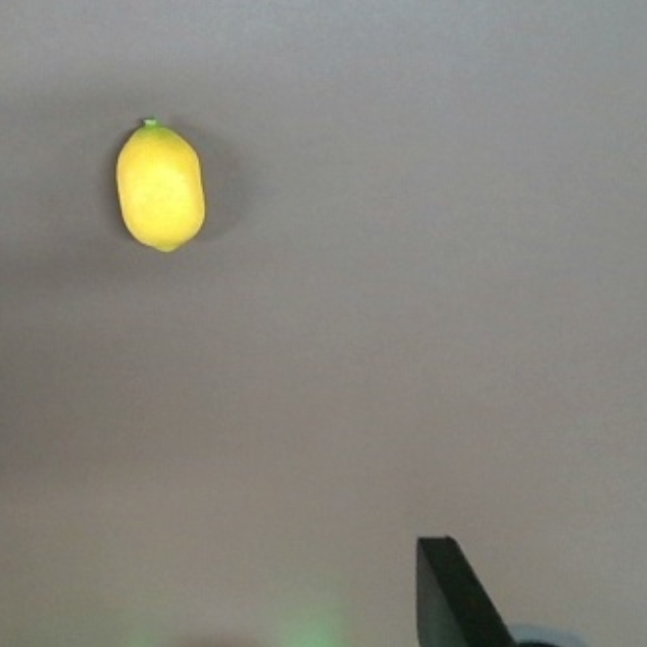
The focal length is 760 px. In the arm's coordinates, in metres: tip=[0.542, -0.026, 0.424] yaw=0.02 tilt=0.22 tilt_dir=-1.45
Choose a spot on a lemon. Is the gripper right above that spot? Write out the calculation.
Lemon: pixel (158, 166)
Where the gripper would land: (209, 165)
Gap right in the image ~ -0.034 m
Gap up in the image ~ 0.012 m
Image right, in the arm's axes = (cos(yaw), sin(yaw)) = (cos(0.02), sin(0.02)) = (1.000, 0.020)
Image up, in the arm's axes = (-sin(yaw), cos(yaw)) = (-0.020, 1.000)
Move = gap right * image right + gap up * image up = -0.034 * (1.000, 0.020) + 0.012 * (-0.020, 1.000) = (-0.034, 0.011) m
Target = tip + move = (0.542, -0.026) + (-0.034, 0.011) = (0.508, -0.015) m
Length of the move = sqrt((-0.034)**2 + 0.011**2) = 0.036 m
Lined up (within 0.02 m)? 0.036 >= 0.02, so no
